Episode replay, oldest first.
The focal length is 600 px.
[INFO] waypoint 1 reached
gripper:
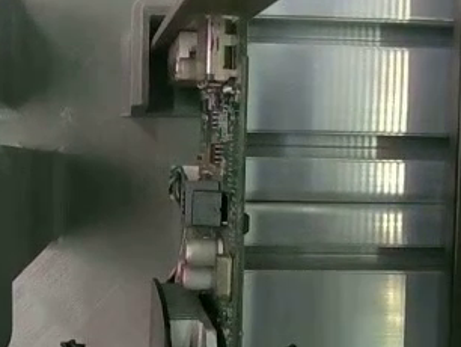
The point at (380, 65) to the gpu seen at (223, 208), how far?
112 mm.

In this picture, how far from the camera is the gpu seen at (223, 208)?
131 mm.

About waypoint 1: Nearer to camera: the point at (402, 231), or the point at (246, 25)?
The point at (246, 25).

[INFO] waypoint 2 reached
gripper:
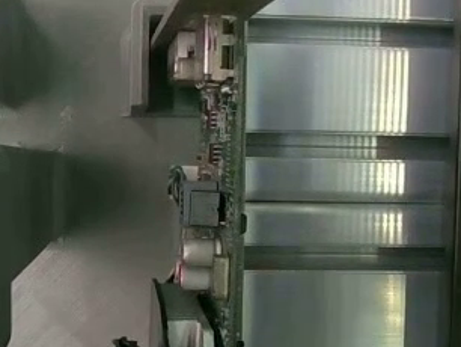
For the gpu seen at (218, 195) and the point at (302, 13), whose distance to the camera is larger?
The point at (302, 13).

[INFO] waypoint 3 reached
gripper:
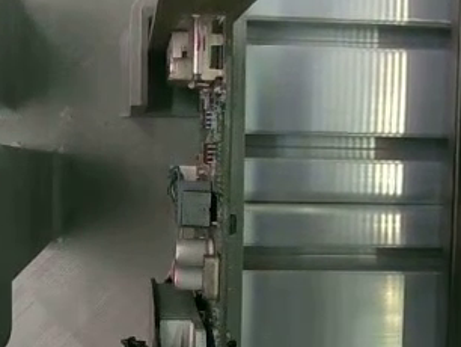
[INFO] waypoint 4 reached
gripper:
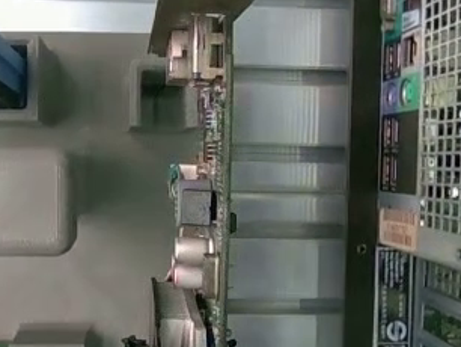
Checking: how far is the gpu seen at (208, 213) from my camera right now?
141 mm.

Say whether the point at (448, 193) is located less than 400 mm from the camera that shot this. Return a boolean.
True

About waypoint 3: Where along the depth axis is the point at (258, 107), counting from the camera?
213 mm.

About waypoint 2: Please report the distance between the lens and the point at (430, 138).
220 mm.

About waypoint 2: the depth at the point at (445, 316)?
214 mm.

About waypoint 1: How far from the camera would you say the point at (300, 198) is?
215 mm.

